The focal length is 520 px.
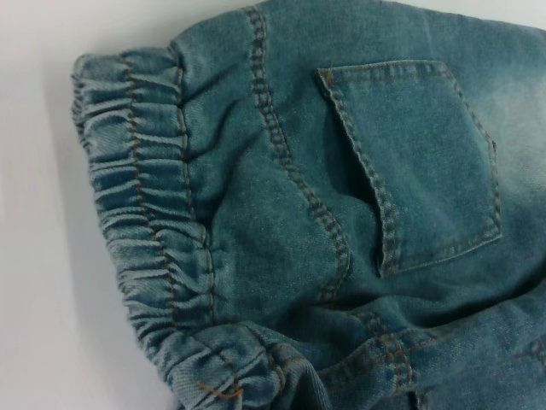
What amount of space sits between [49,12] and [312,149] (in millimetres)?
129

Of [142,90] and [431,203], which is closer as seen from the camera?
[142,90]

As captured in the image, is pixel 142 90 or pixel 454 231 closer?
pixel 142 90

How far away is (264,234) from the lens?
0.214 meters

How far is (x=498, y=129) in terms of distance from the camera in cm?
33.3

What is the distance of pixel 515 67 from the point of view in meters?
0.358

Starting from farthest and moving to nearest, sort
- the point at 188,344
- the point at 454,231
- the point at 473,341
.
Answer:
the point at 454,231 → the point at 473,341 → the point at 188,344

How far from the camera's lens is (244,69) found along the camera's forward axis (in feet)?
0.775

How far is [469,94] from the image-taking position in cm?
32.8

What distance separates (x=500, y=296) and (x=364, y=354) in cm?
10.1

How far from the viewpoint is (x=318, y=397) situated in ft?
0.620

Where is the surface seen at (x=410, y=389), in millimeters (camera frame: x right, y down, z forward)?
(59, 75, 215)

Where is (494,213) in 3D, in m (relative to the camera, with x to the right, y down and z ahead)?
(0.132, 0.004, 0.305)

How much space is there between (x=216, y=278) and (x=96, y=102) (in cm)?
8.1

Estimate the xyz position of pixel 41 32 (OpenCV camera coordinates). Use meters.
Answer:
(-0.090, -0.070, 0.210)

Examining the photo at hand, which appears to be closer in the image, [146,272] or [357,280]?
[146,272]

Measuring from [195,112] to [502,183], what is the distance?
0.201 metres

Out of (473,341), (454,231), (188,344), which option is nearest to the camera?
(188,344)

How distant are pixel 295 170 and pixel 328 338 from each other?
77 millimetres

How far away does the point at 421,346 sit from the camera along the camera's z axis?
0.225 meters

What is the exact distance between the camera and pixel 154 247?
0.659 ft

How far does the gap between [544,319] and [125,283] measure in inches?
7.76

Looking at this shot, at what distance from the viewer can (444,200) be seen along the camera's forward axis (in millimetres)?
291
